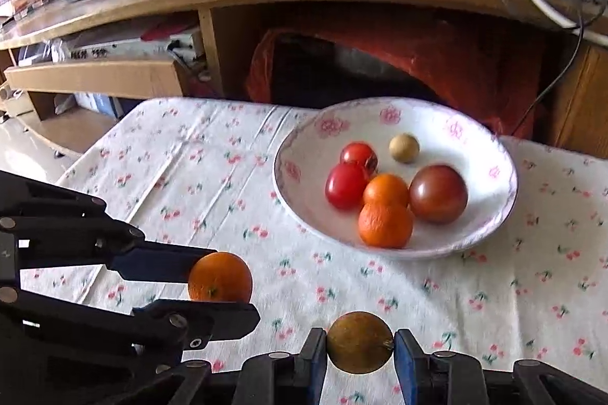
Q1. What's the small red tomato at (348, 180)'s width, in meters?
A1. ~0.03 meters

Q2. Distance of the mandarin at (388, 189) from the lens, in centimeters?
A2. ~26 centimeters

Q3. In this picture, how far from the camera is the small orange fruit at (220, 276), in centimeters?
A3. ~16 centimeters

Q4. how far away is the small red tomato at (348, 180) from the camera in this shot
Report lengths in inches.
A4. ~11 inches

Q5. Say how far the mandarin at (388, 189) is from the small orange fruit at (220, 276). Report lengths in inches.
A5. ~5 inches

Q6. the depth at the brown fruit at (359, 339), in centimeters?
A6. ~14 centimeters

